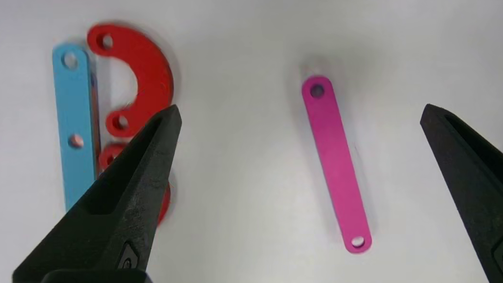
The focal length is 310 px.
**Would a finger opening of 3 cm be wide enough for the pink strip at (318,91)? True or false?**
True.

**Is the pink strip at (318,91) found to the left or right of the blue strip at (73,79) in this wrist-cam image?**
Right.

